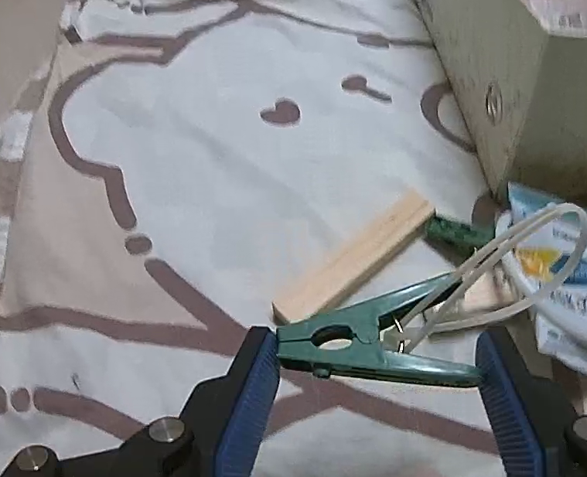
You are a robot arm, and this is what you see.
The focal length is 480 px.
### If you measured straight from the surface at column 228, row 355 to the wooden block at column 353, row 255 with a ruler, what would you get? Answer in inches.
2.9

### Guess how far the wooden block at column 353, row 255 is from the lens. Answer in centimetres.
22.3

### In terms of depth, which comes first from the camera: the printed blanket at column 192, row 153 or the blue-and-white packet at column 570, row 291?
blue-and-white packet

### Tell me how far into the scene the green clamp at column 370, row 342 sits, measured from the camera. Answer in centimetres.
11.2

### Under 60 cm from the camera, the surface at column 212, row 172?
Yes.

